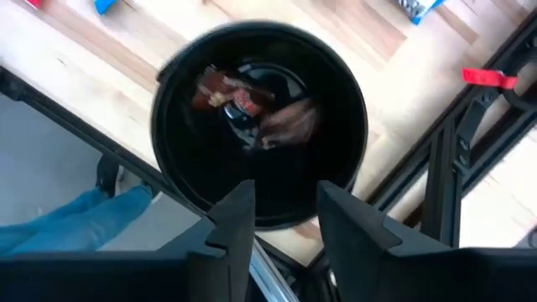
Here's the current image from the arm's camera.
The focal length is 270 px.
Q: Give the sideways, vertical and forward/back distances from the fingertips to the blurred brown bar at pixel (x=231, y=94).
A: left 3.9 cm, up 2.1 cm, forward 12.0 cm
